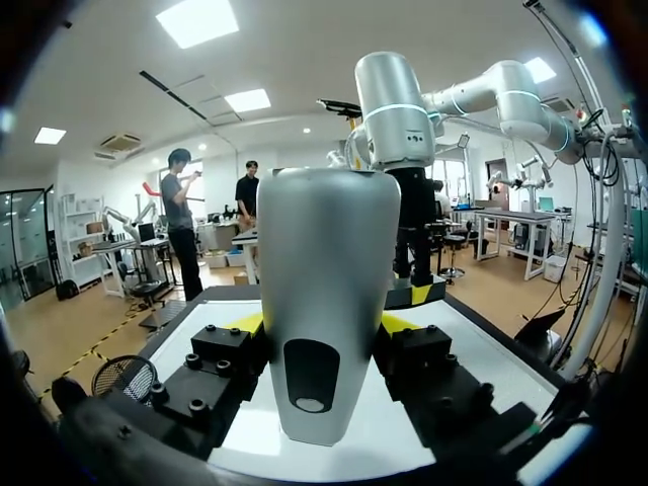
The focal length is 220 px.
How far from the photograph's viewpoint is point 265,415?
0.575 ft

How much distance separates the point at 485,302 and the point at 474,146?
17.616ft

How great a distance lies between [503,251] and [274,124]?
4.942 meters

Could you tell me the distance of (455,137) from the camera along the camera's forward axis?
444.5cm

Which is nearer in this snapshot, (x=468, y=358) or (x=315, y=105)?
(x=468, y=358)

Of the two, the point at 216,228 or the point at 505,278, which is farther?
the point at 216,228

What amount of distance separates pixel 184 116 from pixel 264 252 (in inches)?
150.11

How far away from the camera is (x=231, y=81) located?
1972 millimetres

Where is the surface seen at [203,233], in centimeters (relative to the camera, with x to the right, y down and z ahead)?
(-284.5, -7.0, 448.2)

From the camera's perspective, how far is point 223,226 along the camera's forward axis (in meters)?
3.734

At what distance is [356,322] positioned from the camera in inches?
3.10

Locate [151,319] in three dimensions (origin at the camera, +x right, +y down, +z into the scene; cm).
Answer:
(-181.3, 87.5, 157.6)

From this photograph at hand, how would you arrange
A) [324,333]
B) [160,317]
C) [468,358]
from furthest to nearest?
[160,317] > [468,358] > [324,333]

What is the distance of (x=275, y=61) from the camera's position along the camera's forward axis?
5.748ft

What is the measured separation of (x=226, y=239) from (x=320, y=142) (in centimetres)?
317.2

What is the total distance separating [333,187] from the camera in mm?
67

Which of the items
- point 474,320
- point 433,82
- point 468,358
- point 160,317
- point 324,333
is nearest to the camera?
point 324,333

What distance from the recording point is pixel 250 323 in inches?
3.76

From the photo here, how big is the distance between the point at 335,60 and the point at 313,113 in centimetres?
158.7

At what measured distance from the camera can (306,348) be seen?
0.078m

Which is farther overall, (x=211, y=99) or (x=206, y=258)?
(x=206, y=258)

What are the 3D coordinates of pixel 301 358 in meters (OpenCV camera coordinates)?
(-0.009, 0.052, 0.079)

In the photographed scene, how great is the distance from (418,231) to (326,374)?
224mm
